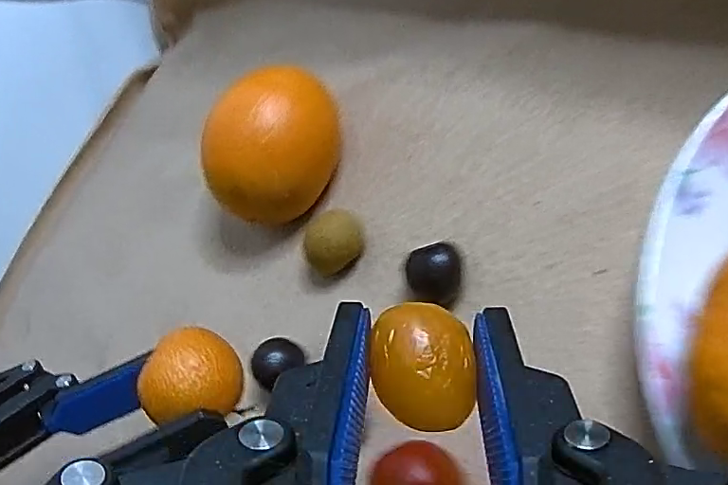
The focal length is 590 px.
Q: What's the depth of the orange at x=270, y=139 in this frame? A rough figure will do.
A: I'd estimate 10in.
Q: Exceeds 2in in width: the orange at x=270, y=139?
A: Yes
